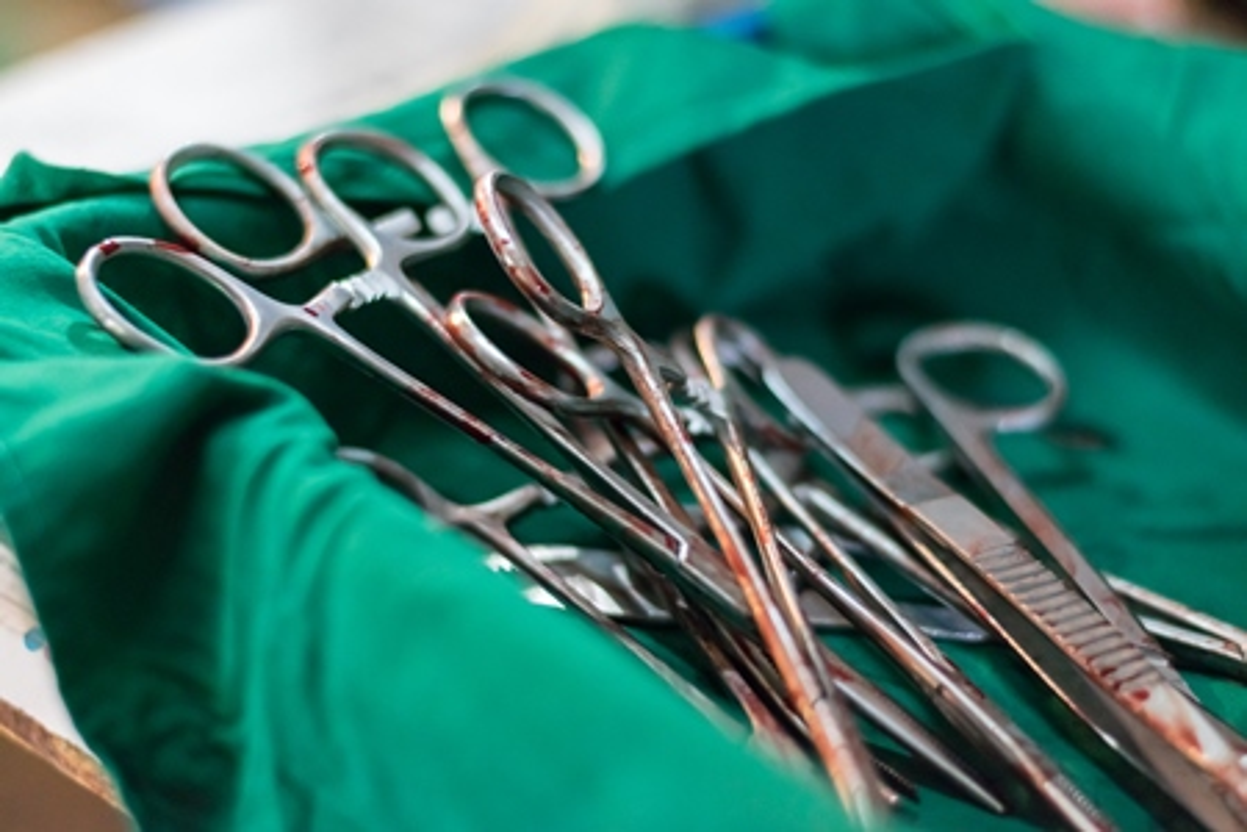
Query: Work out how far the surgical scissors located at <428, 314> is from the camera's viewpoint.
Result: about 304 mm
